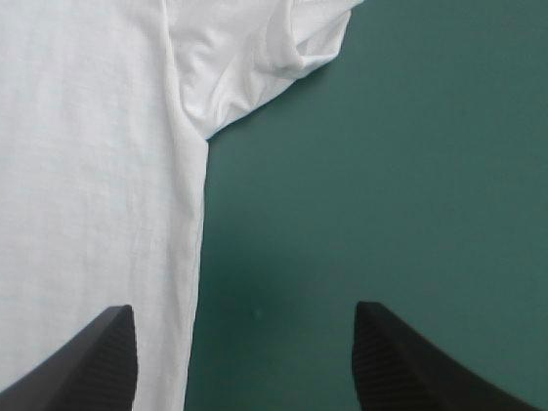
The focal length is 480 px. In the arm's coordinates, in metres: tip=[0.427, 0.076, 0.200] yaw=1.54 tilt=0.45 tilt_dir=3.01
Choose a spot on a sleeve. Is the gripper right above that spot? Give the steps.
Sleeve: pixel (240, 51)
Where the gripper would land: (224, 297)
Error right in the image ~ 0.006 m
Error up in the image ~ 0.124 m
Image right, in the arm's axes = (cos(yaw), sin(yaw)) = (cos(1.54), sin(1.54)) = (0.031, 1.000)
Image up, in the arm's axes = (-sin(yaw), cos(yaw)) = (-1.000, 0.031)
Move = error right * image right + error up * image up = 0.006 * (0.031, 1.000) + 0.124 * (-1.000, 0.031) = (-0.124, 0.010) m
Target = tip + move = (0.427, 0.076) + (-0.124, 0.010) = (0.303, 0.086) m
Distance to move = sqrt((-0.124)**2 + 0.010**2) = 0.124 m
Lined up (within 0.02 m)? 0.124 >= 0.02, so no
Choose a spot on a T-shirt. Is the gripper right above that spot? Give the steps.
T-shirt: pixel (71, 111)
Where the gripper would land: (224, 297)
Error right in the image ~ -0.077 m
Error up in the image ~ 0.090 m
Image right, in the arm's axes = (cos(yaw), sin(yaw)) = (cos(1.54), sin(1.54)) = (0.031, 1.000)
Image up, in the arm's axes = (-sin(yaw), cos(yaw)) = (-1.000, 0.031)
Move = error right * image right + error up * image up = -0.077 * (0.031, 1.000) + 0.090 * (-1.000, 0.031) = (-0.092, -0.074) m
Target = tip + move = (0.427, 0.076) + (-0.092, -0.074) = (0.335, 0.002) m
Distance to move = sqrt((-0.092)**2 + (-0.074)**2) = 0.118 m
Lined up (within 0.02 m)? 0.118 >= 0.02, so no
